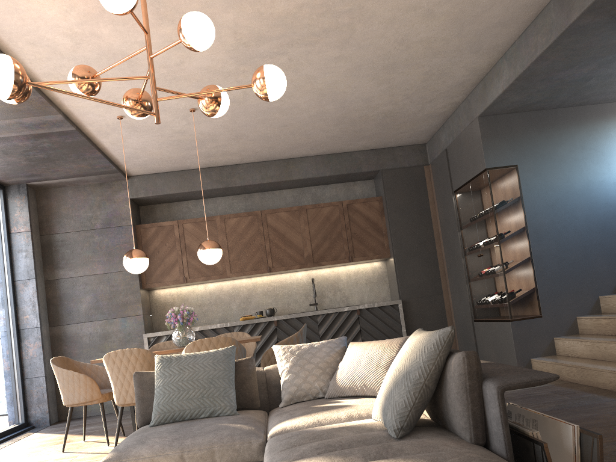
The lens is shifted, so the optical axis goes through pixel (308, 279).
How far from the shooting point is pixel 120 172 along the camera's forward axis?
22.0ft

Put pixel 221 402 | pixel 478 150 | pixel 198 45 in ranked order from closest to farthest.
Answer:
pixel 198 45 → pixel 221 402 → pixel 478 150

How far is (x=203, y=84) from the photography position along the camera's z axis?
4.71m

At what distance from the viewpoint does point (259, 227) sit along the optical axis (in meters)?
7.26

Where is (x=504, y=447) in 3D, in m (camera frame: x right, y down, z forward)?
(0.70, 0.60, 1.89)

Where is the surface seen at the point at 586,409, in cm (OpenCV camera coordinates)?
(194, 90, 371)

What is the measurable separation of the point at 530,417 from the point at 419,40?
11.0 ft

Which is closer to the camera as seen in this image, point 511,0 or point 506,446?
point 506,446

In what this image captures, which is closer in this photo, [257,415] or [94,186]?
[257,415]

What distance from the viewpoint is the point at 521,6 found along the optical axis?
13.5ft

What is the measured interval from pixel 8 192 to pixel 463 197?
18.3 feet

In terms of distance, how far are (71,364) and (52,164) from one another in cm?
245

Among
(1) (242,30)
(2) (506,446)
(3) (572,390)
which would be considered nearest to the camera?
(2) (506,446)

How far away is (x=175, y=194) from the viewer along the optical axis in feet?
23.5

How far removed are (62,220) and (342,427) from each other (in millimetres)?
5852

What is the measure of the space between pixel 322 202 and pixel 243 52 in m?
3.59

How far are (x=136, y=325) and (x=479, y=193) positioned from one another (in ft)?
14.9

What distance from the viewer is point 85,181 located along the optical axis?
687cm

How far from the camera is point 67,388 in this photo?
15.4ft

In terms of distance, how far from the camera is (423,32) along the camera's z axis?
14.1 ft

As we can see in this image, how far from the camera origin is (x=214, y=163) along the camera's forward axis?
7.02 metres

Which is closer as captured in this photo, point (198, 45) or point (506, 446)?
point (506, 446)

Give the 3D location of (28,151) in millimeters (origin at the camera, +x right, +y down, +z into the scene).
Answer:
(-2950, -1350, 5609)
